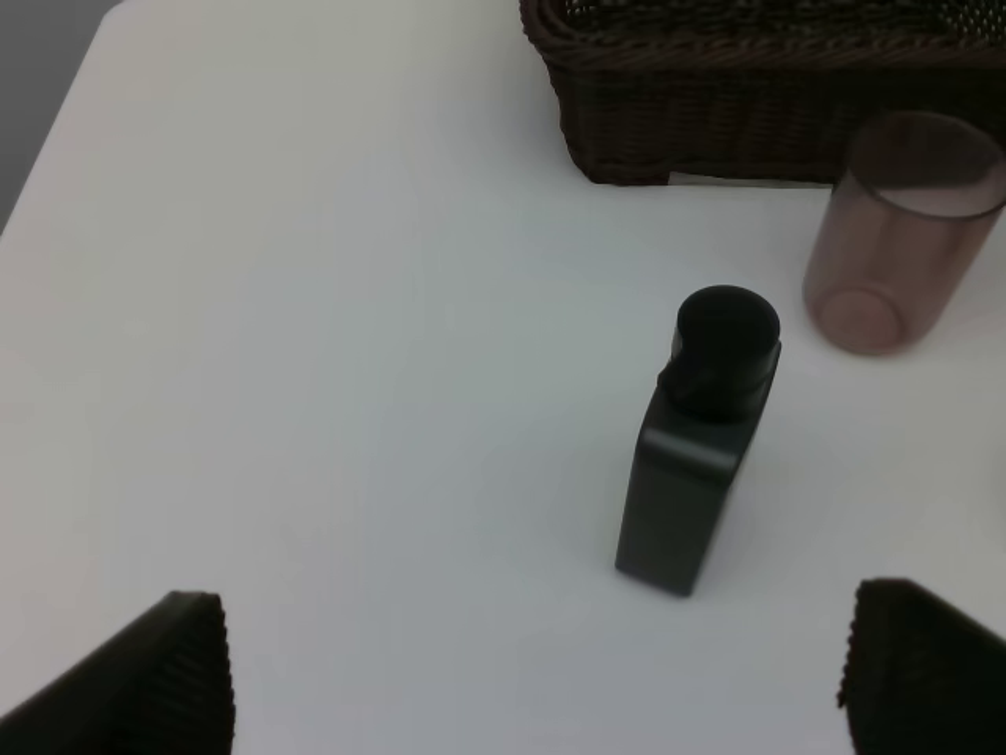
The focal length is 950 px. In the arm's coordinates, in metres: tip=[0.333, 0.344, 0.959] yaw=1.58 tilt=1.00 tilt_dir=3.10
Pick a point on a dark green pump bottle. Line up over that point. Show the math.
Dark green pump bottle: pixel (700, 441)
Going straight down, the gripper lands: below the image
Error right in the image ≈ 0.066 m
Error up in the image ≈ 0.107 m
Image right, in the arm's axes = (cos(yaw), sin(yaw)) = (cos(1.58), sin(1.58)) = (-0.009, 1.000)
Image up, in the arm's axes = (-sin(yaw), cos(yaw)) = (-1.000, -0.009)
Move = error right × image right + error up × image up = 0.066 × (-0.009, 1.000) + 0.107 × (-1.000, -0.009) = (-0.108, 0.065) m
Goal = tip + move = (0.333, 0.344) + (-0.108, 0.065) = (0.225, 0.409) m
Distance to move = √((-0.108)² + 0.065²) = 0.126 m
Lined up to begin with (within 0.02 m)? 0.126 ≥ 0.02, so no
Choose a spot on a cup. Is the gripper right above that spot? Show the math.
Cup: pixel (906, 236)
Going straight down, the gripper lands: below the image
Error right in the image ≈ 0.165 m
Error up in the image ≈ 0.213 m
Image right, in the arm's axes = (cos(yaw), sin(yaw)) = (cos(1.58), sin(1.58)) = (-0.009, 1.000)
Image up, in the arm's axes = (-sin(yaw), cos(yaw)) = (-1.000, -0.009)
Move = error right × image right + error up × image up = 0.165 × (-0.009, 1.000) + 0.213 × (-1.000, -0.009) = (-0.214, 0.163) m
Goal = tip + move = (0.333, 0.344) + (-0.214, 0.163) = (0.119, 0.507) m
Distance to move = √((-0.214)² + 0.163²) = 0.269 m
Lined up (within 0.02 m)? 0.269 ≥ 0.02, so no
